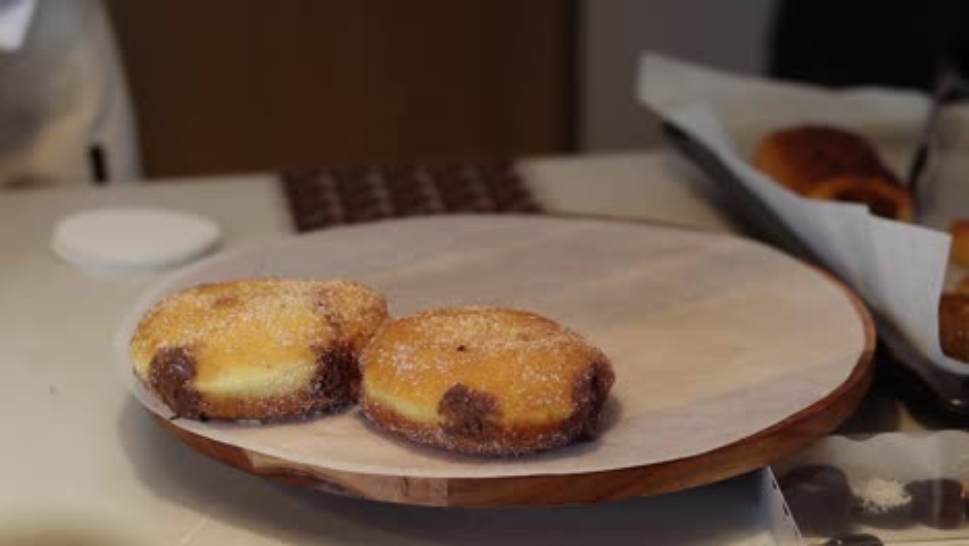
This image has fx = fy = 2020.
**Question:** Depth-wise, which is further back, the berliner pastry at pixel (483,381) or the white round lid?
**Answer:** The white round lid.

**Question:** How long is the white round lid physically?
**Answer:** 9.0 centimeters.

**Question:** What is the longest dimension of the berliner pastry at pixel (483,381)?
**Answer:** 9.7 centimeters.

